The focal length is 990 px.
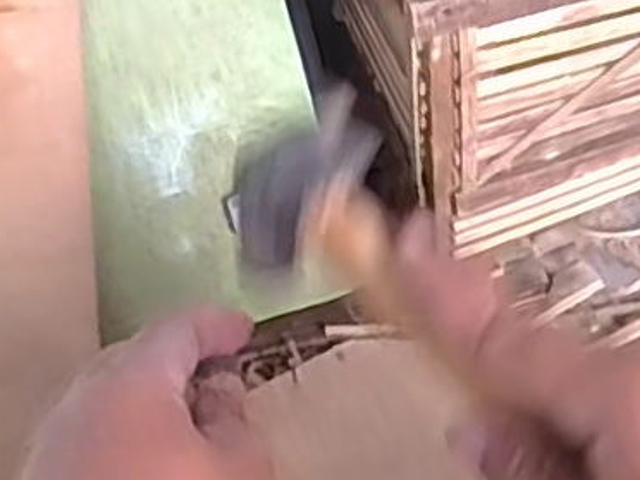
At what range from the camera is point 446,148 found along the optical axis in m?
0.805

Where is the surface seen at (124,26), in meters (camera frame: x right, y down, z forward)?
(-0.162, -0.180, 0.851)

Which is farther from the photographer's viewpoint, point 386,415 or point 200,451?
point 386,415

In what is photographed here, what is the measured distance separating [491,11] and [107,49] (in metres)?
0.342

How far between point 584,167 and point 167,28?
0.379 meters

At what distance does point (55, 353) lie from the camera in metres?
0.776

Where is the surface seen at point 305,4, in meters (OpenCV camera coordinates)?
(-0.017, -0.271, 1.138)

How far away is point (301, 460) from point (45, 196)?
476 mm

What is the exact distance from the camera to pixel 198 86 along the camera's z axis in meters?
0.863

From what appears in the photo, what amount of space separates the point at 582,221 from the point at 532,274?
0.090 m

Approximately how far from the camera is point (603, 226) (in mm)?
1009

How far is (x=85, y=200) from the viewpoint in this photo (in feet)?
2.595

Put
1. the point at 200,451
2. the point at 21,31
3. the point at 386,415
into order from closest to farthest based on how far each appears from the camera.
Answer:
1. the point at 200,451
2. the point at 386,415
3. the point at 21,31

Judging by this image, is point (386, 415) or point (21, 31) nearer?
point (386, 415)

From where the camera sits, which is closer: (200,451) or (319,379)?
(200,451)

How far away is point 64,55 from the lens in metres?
0.798

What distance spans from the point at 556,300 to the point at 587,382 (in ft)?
2.381

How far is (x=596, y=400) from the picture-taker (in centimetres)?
24.5

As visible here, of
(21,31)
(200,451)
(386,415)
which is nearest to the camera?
(200,451)

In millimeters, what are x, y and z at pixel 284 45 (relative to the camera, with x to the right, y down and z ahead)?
(-30, -169, 866)

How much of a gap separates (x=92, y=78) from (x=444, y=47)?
311mm

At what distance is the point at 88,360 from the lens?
78.0 centimetres

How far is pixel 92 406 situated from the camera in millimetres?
332
